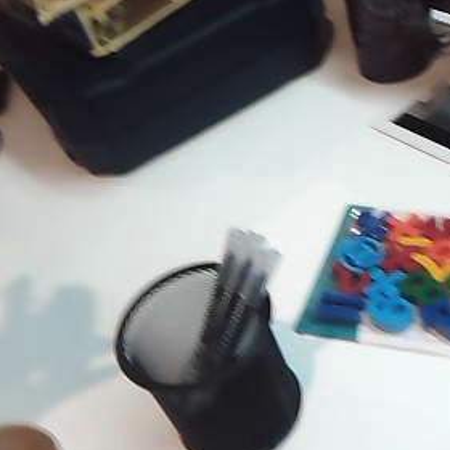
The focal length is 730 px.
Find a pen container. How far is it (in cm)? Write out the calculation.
Position in the image: (233, 409)
Edges: (153, 284), (281, 439)
Size in pixels = √((281 - 153)² + (439 - 284)²) = 201 px
Actual size ≈ 12.2 cm
Distance = focal length × actual size / size in pixels = 730 × 12.2 / 201 = 44.3 cm
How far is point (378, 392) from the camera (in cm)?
46.7
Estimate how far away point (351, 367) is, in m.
0.484
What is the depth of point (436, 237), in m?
0.528
